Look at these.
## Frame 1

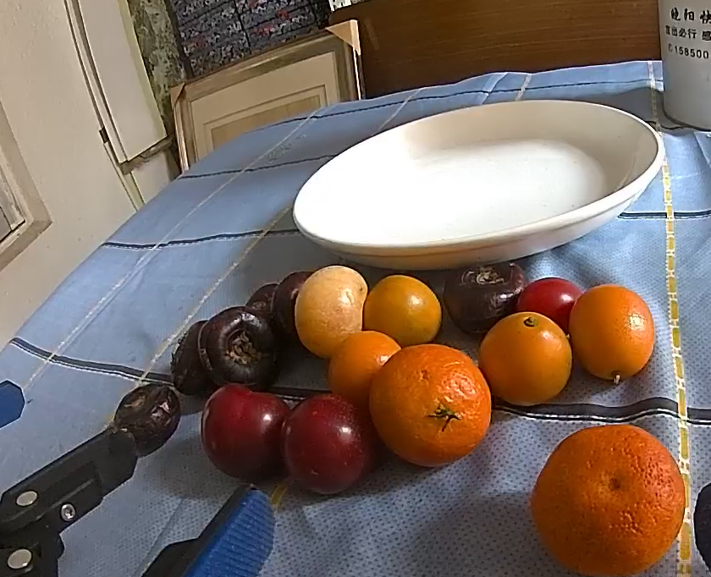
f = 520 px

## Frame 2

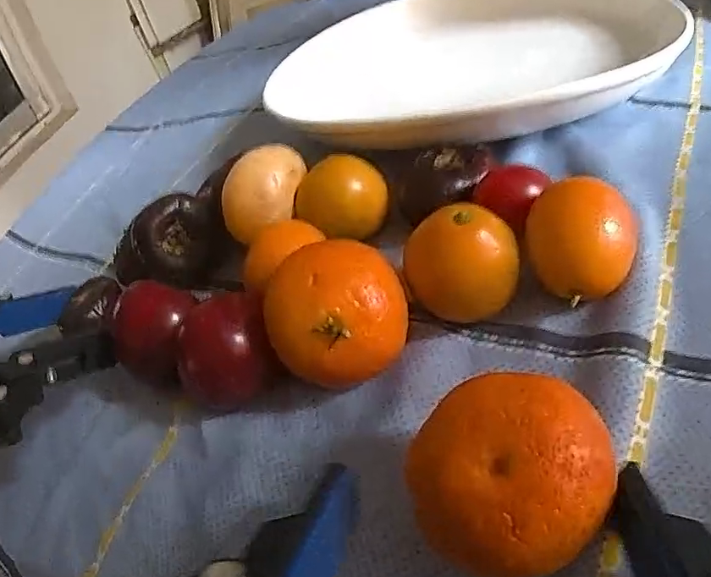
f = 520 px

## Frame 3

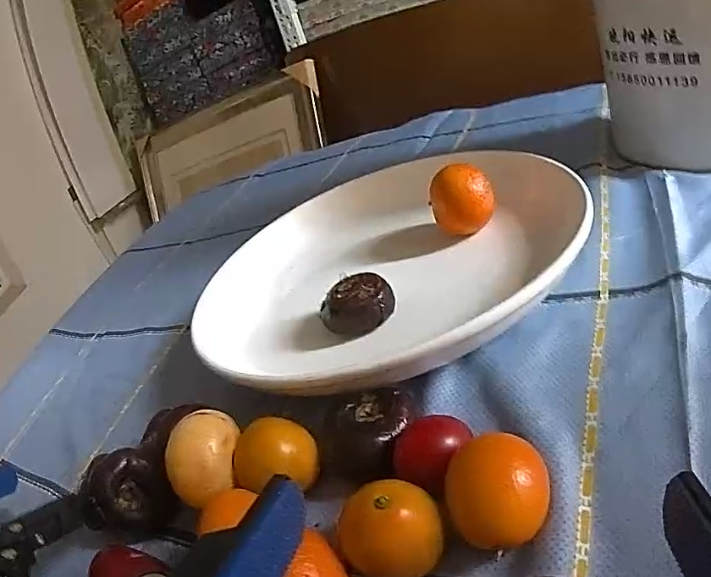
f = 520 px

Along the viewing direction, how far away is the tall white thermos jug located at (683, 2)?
26.6 cm
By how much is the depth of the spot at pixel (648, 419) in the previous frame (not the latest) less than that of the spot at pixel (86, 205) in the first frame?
124.6 cm
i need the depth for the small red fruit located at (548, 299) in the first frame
21.7 cm
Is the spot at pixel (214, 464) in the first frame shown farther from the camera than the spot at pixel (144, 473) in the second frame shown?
Yes
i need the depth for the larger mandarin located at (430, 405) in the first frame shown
17.3 cm
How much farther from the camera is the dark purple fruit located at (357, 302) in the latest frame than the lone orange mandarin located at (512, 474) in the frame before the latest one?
19.1 cm
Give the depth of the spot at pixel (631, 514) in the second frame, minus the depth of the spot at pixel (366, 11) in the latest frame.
-109.3 cm
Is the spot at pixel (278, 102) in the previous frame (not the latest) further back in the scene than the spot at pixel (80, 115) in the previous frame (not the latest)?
No
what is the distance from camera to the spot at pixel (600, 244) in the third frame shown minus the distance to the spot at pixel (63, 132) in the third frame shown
-104.8 cm
